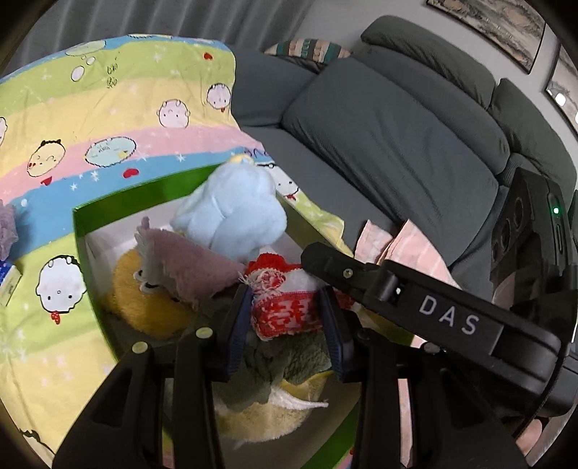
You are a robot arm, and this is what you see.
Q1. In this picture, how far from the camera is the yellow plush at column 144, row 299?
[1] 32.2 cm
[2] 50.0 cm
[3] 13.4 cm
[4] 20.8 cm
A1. [3] 13.4 cm

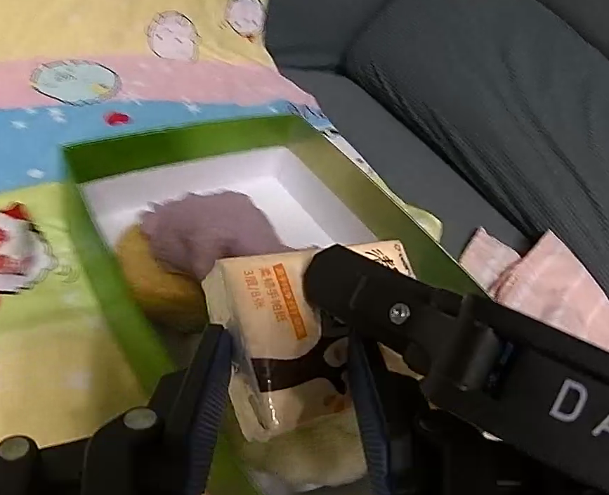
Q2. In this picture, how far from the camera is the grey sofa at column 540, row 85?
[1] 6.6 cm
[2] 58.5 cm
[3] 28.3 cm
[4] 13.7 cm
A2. [2] 58.5 cm

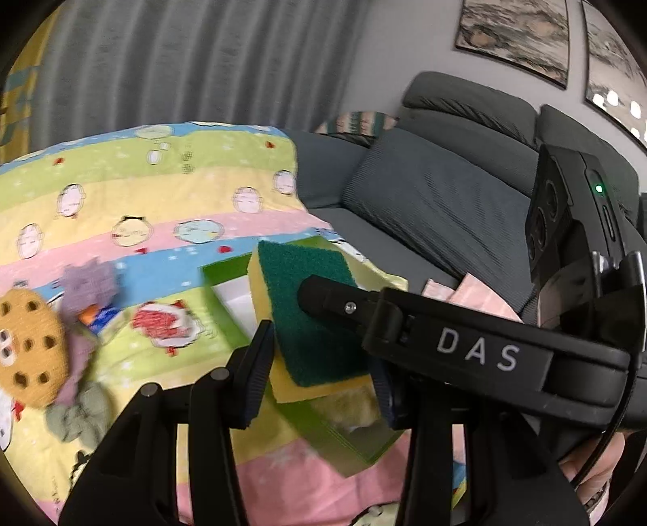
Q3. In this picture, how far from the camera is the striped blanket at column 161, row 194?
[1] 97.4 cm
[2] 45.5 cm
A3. [2] 45.5 cm

